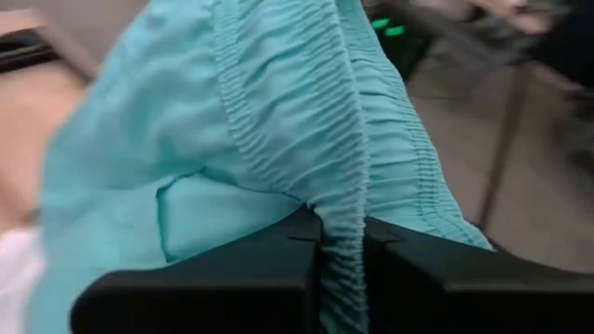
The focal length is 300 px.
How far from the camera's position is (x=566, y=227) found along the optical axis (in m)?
2.168

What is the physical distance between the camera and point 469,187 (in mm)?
2096

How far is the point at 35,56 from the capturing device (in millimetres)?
578

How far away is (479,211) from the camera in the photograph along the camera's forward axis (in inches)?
78.31

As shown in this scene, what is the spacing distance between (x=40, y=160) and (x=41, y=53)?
0.850 feet

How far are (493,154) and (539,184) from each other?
42.6 centimetres

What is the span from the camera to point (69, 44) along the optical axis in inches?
24.29

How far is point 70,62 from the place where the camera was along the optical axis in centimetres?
60.1

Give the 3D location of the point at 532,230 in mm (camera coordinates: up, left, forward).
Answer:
(-421, -1611, 2036)

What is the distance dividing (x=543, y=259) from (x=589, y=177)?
55.96 inches

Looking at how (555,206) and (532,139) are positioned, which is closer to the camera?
(555,206)

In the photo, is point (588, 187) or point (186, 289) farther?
point (588, 187)

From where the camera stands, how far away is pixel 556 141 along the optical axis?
291.7 centimetres

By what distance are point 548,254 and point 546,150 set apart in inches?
49.86

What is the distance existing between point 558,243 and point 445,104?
134.3 centimetres

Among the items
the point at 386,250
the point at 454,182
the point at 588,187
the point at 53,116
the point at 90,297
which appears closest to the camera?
the point at 90,297

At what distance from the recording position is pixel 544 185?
7.885 feet

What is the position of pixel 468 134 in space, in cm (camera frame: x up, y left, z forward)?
(29.3, -143.3, 249.9)

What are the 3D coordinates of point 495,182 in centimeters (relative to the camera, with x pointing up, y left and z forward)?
(-9.8, -147.9, 222.6)

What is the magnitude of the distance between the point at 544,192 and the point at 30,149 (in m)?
3.029

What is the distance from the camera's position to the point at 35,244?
1.267 ft

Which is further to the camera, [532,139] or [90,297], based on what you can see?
[532,139]

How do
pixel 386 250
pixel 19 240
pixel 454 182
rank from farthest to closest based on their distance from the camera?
pixel 454 182, pixel 19 240, pixel 386 250
